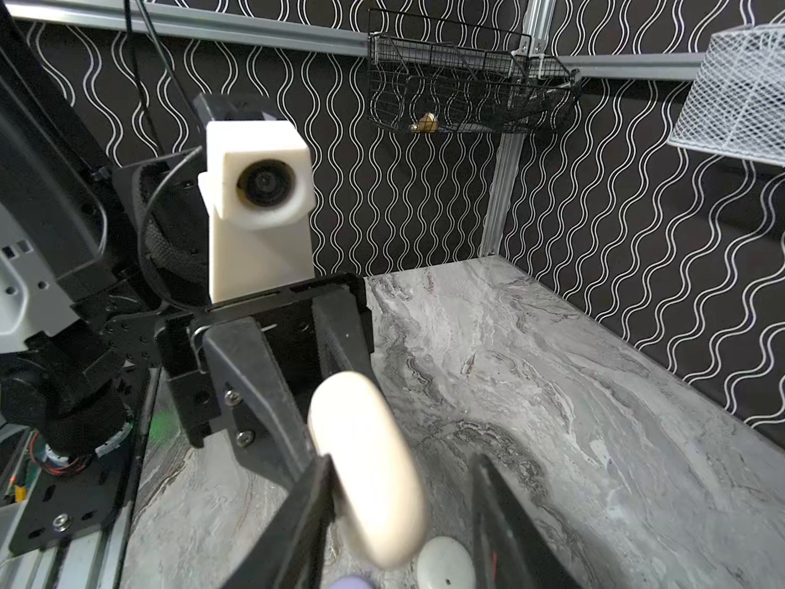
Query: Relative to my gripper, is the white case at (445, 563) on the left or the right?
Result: Relative to my fingers, the white case at (445, 563) is on my right.
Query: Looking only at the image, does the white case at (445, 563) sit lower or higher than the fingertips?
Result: The white case at (445, 563) is lower in the image.
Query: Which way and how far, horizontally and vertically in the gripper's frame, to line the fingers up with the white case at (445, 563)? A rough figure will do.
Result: In the end effector's frame, pointing the fingers straight at the white case at (445, 563) calls for a shift of 4 centimeters to the right and 23 centimeters down.
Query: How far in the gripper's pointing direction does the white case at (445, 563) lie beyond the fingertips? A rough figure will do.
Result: Counting only the direction the gripper points, the white case at (445, 563) is ahead of the jaw tips by 9 centimeters.
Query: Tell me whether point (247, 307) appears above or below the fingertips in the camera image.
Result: Point (247, 307) appears above the fingertips in the camera image.
